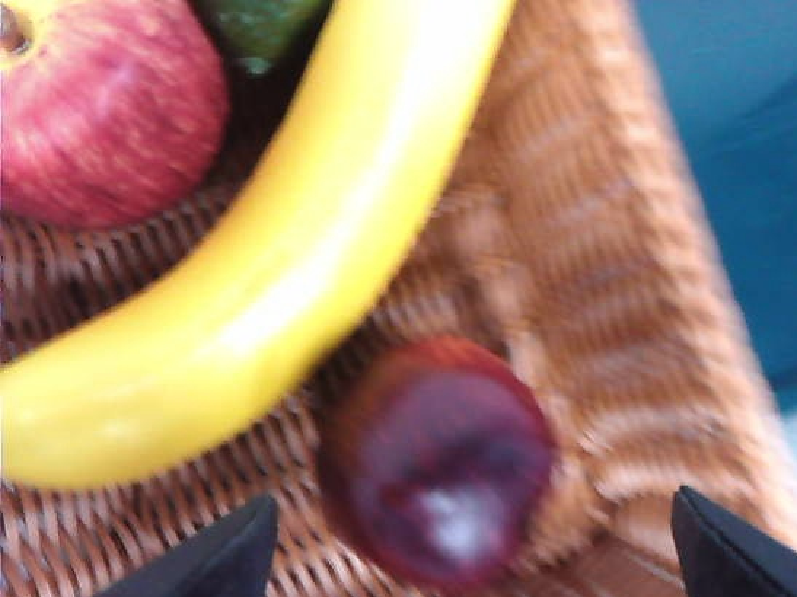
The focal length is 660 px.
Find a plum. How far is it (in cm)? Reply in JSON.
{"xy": [439, 463], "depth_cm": 14.6}
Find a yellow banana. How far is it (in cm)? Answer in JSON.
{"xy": [246, 307], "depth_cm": 15.8}
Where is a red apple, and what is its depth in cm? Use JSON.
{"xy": [102, 109], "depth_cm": 14.0}
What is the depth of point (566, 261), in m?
0.193
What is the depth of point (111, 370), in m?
0.141
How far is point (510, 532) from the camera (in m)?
0.152
